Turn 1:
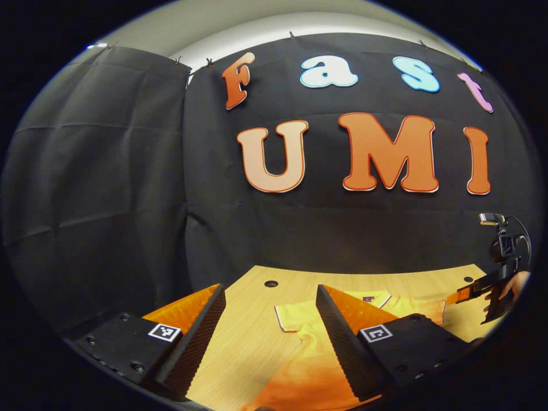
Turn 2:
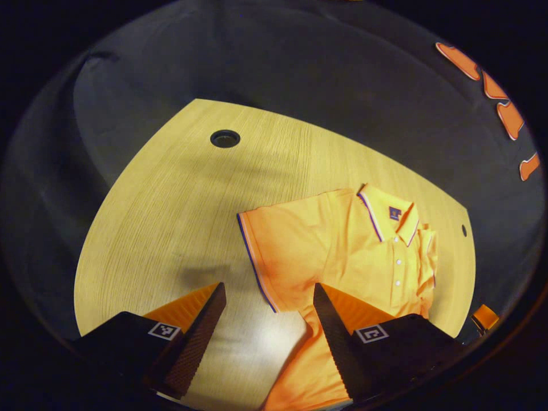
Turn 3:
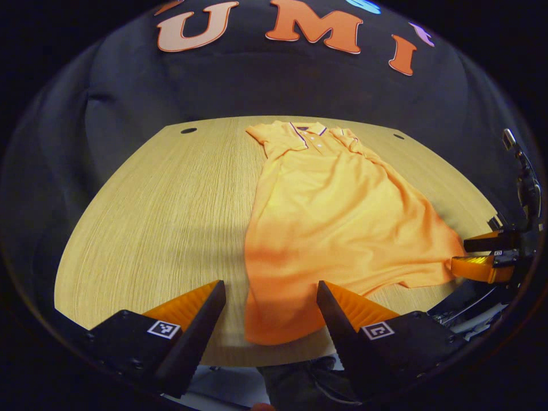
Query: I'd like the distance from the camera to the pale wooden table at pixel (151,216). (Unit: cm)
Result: 22.7
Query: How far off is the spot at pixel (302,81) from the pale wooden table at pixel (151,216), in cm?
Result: 70.7
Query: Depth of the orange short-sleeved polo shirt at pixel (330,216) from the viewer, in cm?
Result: 23.8
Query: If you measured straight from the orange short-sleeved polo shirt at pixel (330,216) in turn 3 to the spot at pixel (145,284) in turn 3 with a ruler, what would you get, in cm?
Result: 25.2
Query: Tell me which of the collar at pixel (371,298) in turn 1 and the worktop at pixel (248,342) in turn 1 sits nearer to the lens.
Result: worktop
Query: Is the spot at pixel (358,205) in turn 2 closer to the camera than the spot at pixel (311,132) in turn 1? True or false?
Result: true
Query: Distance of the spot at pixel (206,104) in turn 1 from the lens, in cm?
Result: 77.8
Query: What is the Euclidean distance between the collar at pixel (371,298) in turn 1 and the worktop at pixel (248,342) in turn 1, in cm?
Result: 41.7
